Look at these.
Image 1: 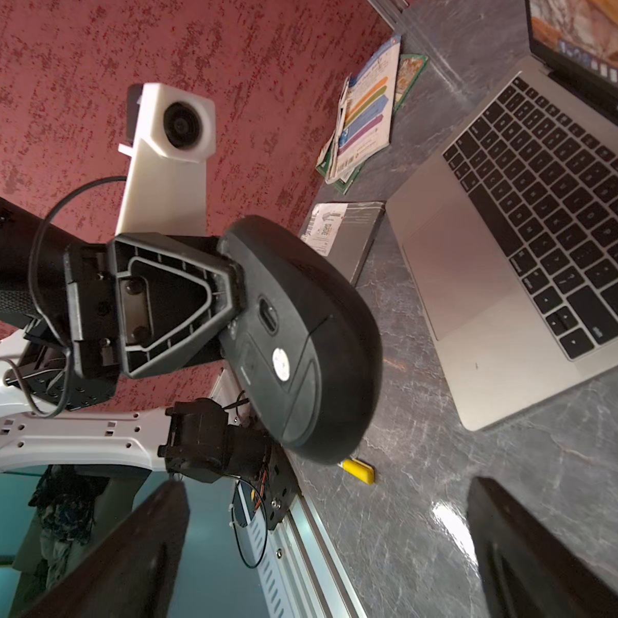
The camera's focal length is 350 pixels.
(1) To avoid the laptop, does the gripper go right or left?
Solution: left
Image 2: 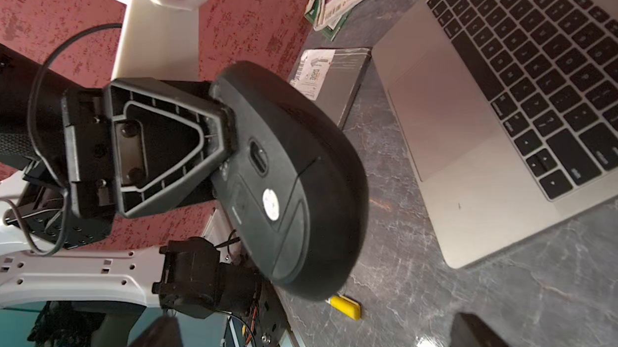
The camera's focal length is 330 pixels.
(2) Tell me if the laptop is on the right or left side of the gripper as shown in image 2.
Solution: right
